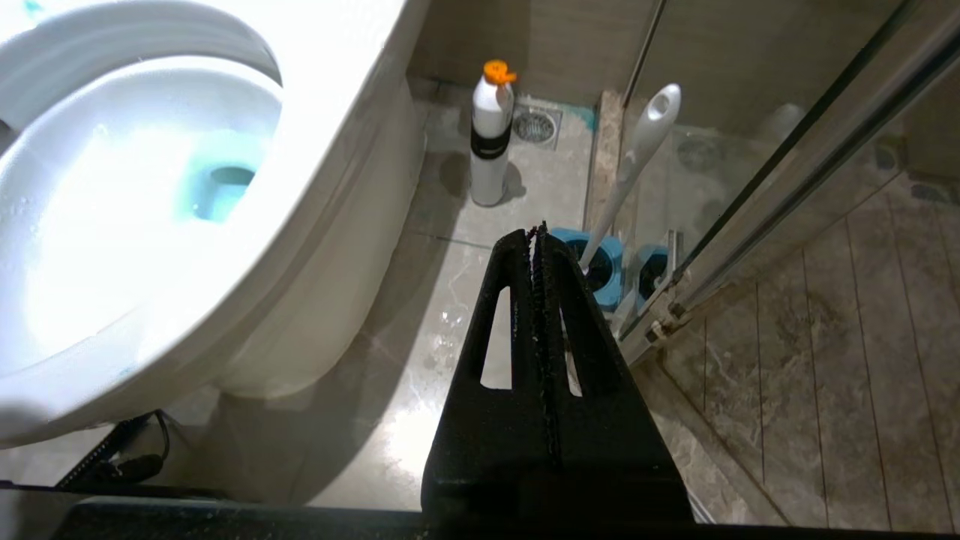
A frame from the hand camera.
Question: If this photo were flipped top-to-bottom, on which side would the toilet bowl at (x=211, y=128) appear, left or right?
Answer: left

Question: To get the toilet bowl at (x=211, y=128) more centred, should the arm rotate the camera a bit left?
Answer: yes

